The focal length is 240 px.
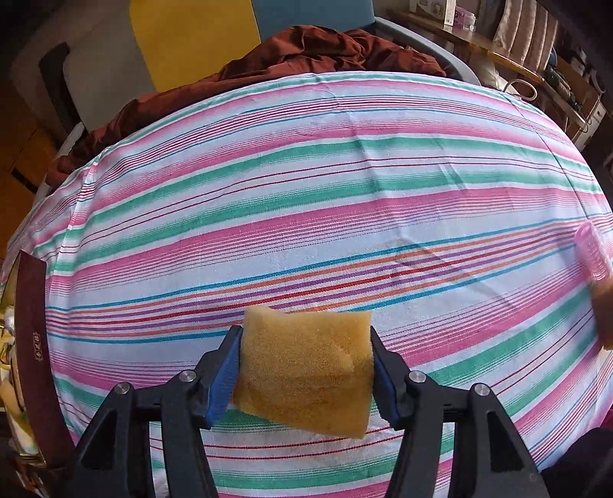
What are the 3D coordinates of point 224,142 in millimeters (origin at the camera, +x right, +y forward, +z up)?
(-72, 190, 117)

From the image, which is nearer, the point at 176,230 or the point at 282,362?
the point at 282,362

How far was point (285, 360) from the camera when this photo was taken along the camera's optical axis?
9.3cm

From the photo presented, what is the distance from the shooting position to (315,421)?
85 mm

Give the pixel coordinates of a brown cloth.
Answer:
(326, 54)

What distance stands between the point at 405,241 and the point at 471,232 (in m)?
0.057

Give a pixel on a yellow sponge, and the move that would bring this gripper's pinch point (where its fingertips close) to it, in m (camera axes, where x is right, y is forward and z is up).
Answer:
[307, 372], offset (0.001, -0.040, -0.006)

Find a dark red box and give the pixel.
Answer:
(33,345)

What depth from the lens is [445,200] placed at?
5.76 inches

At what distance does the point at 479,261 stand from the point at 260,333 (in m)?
0.147

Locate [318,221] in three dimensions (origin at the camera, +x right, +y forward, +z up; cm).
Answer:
(1.1, 15.1, 3.0)

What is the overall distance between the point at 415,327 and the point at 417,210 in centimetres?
8.0

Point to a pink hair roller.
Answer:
(594,257)

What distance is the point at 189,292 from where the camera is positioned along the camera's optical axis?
0.142m

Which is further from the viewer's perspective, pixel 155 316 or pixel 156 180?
pixel 156 180

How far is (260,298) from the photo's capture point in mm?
136

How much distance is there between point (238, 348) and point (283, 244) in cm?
7.2

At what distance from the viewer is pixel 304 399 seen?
0.087 m

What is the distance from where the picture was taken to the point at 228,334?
10.2 centimetres

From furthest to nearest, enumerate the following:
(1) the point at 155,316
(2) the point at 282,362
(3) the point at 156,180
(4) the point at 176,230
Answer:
1. (3) the point at 156,180
2. (4) the point at 176,230
3. (1) the point at 155,316
4. (2) the point at 282,362

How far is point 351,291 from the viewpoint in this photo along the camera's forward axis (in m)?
0.133
